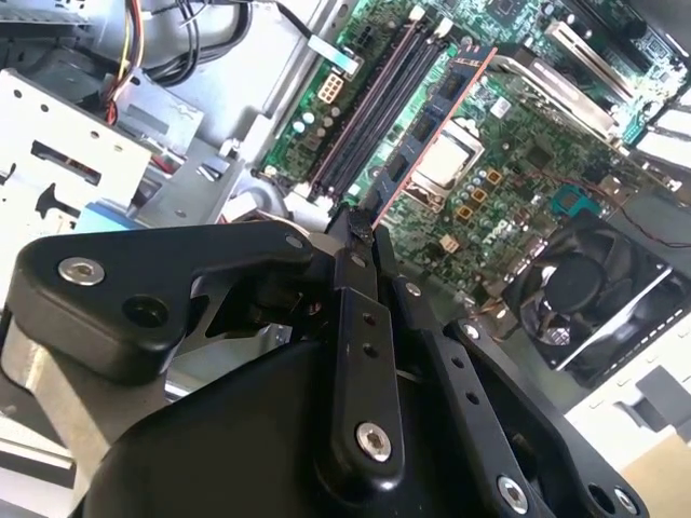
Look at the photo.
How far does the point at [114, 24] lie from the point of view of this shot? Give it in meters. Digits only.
0.294
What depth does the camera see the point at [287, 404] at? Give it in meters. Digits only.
0.071
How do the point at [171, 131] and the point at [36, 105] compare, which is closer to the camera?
point at [36, 105]
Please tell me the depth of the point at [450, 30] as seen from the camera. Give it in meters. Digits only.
0.282
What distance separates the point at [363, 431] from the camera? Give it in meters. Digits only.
0.064
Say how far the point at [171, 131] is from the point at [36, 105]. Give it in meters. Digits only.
0.109
